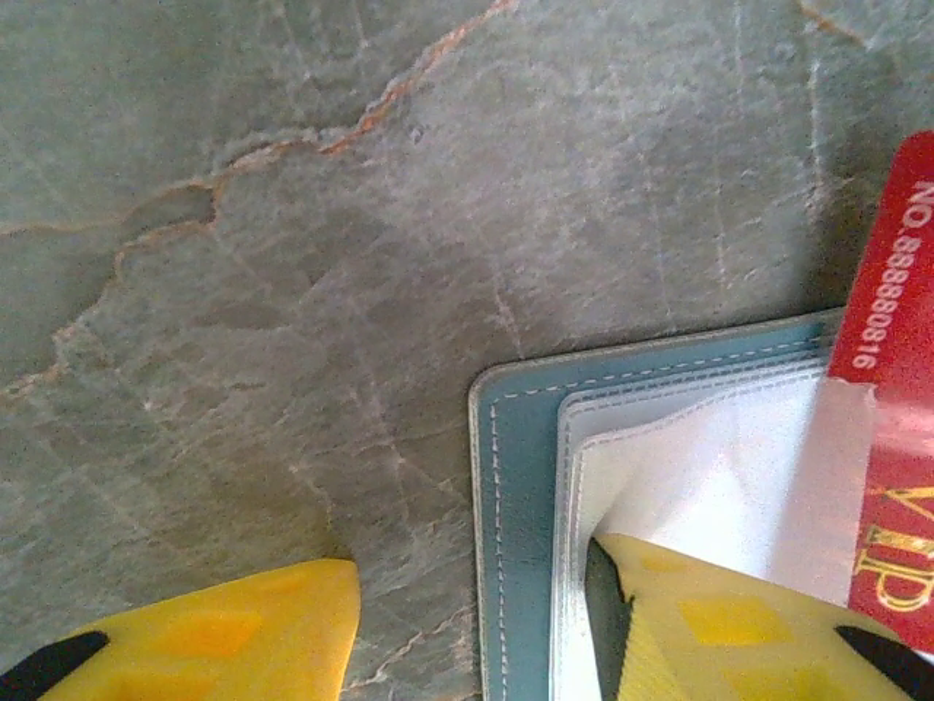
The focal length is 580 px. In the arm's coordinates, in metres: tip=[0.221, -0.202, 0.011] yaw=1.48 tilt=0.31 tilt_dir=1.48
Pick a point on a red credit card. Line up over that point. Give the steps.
Red credit card: pixel (883, 349)
Going straight down, the gripper lands at: (461, 552)
Gap right in the image ≈ 0.062 m
Gap up in the image ≈ 0.035 m
Image right, in the arm's axes = (cos(yaw), sin(yaw)) = (cos(1.48), sin(1.48)) = (0.091, 0.996)
Image up, in the arm's axes = (-sin(yaw), cos(yaw)) = (-0.996, 0.091)
Move = gap right × image right + gap up × image up = 0.062 × (0.091, 0.996) + 0.035 × (-0.996, 0.091) = (-0.029, 0.065) m
Target = tip + move = (0.221, -0.202) + (-0.029, 0.065) = (0.192, -0.137) m
Distance to move = √((-0.029)² + 0.065²) = 0.071 m
Lined up before the move (within 0.02 m)? 0.071 ≥ 0.02, so no
